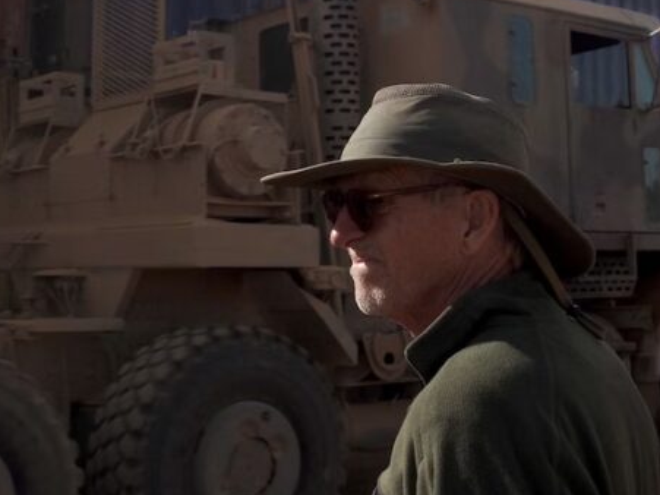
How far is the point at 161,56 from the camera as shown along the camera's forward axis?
5585 mm

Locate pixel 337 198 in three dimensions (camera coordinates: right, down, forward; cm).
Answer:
(1, -7, 175)

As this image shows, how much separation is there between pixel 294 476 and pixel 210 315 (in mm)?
892

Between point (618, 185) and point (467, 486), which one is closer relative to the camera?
point (467, 486)

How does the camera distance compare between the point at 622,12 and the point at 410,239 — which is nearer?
the point at 410,239

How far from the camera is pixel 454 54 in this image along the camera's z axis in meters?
5.94

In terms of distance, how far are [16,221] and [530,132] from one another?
9.02 ft

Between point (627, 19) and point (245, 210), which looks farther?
point (627, 19)

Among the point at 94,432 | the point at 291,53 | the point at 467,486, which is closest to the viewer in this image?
the point at 467,486

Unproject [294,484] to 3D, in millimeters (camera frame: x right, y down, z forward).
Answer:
(-154, 1047, 5268)

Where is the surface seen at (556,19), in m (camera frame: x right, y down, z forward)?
(1.25, -1.25, 6.46)

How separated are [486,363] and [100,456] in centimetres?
382

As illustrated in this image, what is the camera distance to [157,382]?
4913 millimetres

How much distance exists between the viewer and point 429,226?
161 cm

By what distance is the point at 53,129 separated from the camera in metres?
6.32

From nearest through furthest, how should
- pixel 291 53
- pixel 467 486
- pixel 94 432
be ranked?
pixel 467 486, pixel 94 432, pixel 291 53

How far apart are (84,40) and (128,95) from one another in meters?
2.01

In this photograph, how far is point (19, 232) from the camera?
6050 millimetres

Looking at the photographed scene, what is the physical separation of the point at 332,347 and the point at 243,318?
18.0 inches

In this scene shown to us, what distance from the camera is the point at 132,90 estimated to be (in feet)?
19.7

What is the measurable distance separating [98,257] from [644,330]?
342cm

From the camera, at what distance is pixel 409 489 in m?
1.39

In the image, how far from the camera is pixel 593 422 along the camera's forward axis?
1.36m
